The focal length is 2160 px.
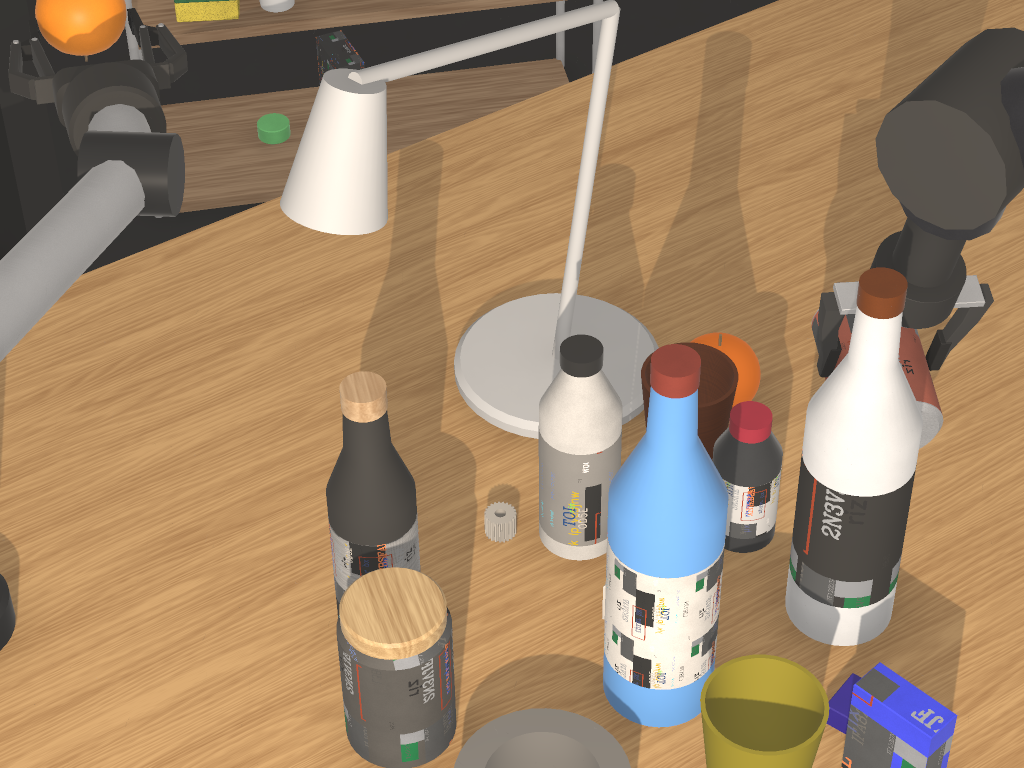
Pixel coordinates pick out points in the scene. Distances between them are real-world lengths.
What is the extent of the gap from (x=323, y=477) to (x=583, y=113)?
51.6 centimetres

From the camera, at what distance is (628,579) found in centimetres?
138.1

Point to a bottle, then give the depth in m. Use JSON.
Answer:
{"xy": [369, 490], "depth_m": 1.412}

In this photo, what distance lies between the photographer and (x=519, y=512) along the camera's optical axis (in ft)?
5.308

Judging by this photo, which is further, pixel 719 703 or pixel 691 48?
pixel 691 48

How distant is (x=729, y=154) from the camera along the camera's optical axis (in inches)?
76.53

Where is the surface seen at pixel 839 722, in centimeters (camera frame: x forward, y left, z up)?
(145.8, -22.1, -22.8)

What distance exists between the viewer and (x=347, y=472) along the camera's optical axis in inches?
55.62

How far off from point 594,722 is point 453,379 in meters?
0.401

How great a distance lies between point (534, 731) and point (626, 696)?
0.273ft

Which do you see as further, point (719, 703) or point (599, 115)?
point (599, 115)

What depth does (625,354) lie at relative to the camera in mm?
1720

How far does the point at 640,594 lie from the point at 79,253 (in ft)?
1.490

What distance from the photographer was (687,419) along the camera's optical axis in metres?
1.307

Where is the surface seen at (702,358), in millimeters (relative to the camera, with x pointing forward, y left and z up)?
(1600, -141, 19)

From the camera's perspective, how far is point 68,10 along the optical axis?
1777 millimetres

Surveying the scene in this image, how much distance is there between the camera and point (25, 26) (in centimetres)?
270.0

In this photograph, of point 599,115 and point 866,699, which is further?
point 599,115
